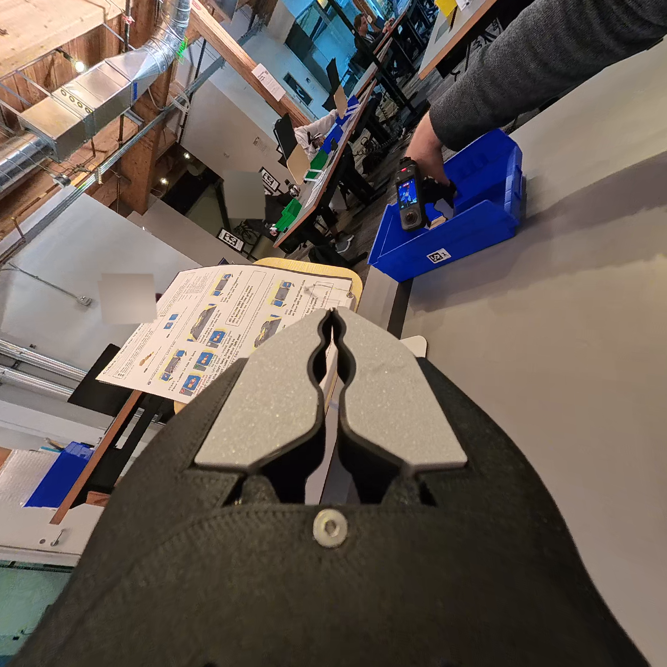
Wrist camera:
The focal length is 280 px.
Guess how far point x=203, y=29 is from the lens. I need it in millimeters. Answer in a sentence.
Point x=203, y=29 has a depth from the camera of 3400 mm.
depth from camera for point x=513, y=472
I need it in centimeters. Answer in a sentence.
Seen from the camera, point x=513, y=472 lies at a depth of 6.1 cm.
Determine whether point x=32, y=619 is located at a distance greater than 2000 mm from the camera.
yes
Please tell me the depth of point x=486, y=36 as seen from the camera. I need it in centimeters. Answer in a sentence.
From the lens, point x=486, y=36 is about 174.3 cm away.
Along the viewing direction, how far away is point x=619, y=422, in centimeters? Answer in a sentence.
Along the camera's viewing axis, point x=619, y=422 is 27.8 cm out.
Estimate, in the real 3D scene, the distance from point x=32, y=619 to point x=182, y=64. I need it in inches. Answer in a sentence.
The real-world distance between point x=32, y=619 and point x=182, y=64 is approximately 325.8 in.
